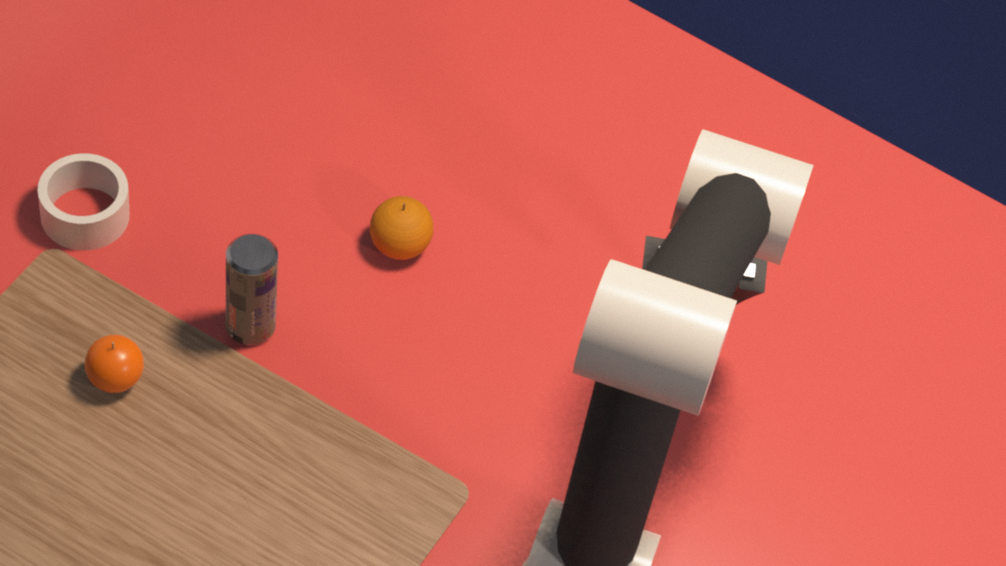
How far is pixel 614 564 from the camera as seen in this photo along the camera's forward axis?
209.7 cm

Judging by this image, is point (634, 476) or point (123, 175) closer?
point (634, 476)

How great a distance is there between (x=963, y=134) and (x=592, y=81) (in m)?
1.106

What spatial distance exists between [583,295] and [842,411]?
306 millimetres

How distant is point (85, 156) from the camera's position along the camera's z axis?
2.452 m

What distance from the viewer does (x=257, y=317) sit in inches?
92.26

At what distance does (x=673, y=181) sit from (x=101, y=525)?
76.9 cm

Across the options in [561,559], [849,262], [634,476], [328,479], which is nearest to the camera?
[634,476]

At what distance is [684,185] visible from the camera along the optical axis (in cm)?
211.8

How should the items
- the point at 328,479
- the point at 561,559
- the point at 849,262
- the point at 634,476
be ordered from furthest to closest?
the point at 849,262, the point at 328,479, the point at 561,559, the point at 634,476

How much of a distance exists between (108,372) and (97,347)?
0.098ft

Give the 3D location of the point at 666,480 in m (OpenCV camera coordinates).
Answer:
(0.170, 0.205, 2.343)

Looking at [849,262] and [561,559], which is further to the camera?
[849,262]

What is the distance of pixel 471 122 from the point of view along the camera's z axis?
8.527ft

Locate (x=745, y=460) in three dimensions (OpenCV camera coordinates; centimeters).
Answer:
(25.4, 18.6, 236.7)

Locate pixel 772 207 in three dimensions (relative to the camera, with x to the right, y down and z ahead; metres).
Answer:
(0.252, -0.070, 2.107)

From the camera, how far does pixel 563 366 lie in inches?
95.00

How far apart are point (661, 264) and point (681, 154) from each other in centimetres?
68.3

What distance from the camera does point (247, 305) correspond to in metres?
2.324

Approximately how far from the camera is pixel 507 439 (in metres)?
2.353

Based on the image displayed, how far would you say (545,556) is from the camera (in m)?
2.121

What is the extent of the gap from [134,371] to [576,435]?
18.19 inches
